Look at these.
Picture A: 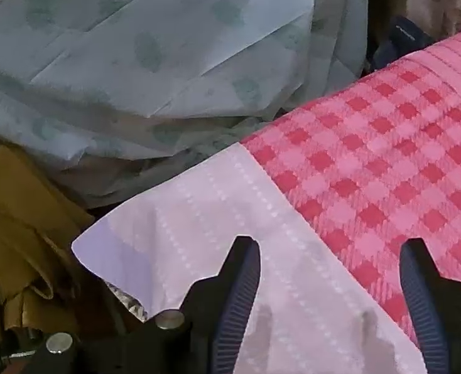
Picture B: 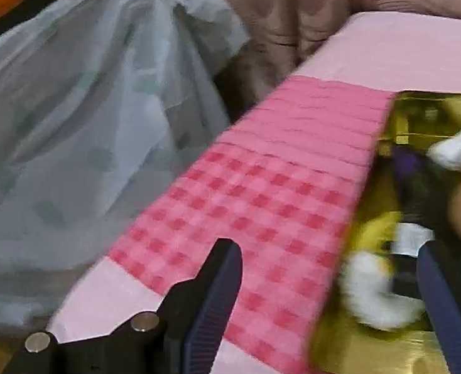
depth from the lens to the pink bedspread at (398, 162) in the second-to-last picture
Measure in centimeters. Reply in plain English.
The camera is 23.0 cm from the pink bedspread at (398, 162) in the second-to-last picture.
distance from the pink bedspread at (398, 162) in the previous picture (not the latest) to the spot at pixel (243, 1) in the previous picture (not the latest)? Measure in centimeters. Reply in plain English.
47.9 cm or so.
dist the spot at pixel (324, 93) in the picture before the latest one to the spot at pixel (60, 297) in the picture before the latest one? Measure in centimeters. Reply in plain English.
Around 62.5 cm, point to point.
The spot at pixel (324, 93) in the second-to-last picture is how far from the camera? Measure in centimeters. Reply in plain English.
That's 76.5 cm.
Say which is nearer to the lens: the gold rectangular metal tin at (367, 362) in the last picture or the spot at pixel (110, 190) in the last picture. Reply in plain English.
The gold rectangular metal tin at (367, 362) in the last picture is closer.
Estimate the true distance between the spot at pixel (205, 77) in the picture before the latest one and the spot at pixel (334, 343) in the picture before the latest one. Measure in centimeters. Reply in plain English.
Roughly 55.1 cm in a straight line.
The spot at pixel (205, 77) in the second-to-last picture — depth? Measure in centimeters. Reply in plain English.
Estimated at 65.3 cm.
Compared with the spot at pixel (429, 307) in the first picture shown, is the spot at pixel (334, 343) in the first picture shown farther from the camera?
yep
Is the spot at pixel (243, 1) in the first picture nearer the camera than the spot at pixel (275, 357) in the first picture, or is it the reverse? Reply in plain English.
The spot at pixel (275, 357) in the first picture is closest.
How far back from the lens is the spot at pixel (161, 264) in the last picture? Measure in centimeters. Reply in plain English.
Around 30.4 cm.
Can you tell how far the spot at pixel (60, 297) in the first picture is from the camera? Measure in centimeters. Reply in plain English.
51.6 cm or so.
